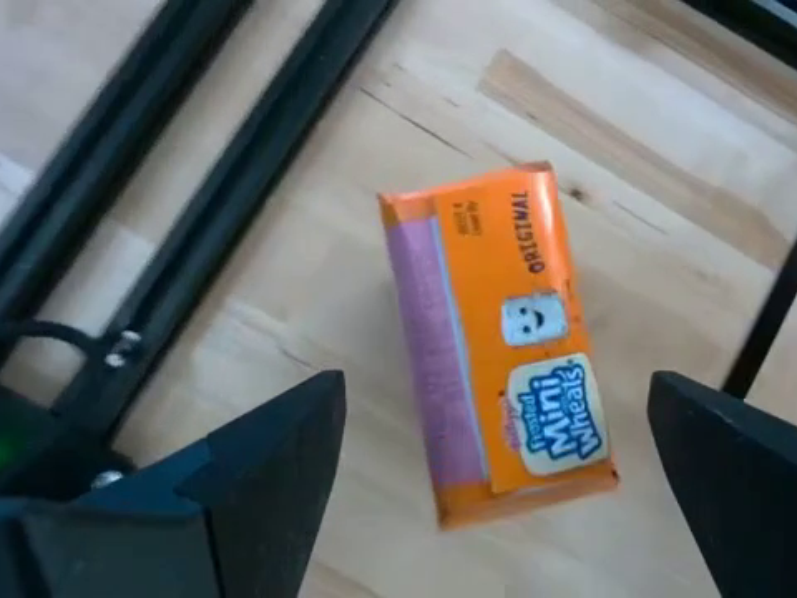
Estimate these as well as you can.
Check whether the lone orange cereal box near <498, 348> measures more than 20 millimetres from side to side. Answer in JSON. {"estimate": true}
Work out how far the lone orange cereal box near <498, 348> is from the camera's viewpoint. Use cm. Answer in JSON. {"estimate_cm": 11.1}
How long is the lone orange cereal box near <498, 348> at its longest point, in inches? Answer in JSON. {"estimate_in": 2.7}
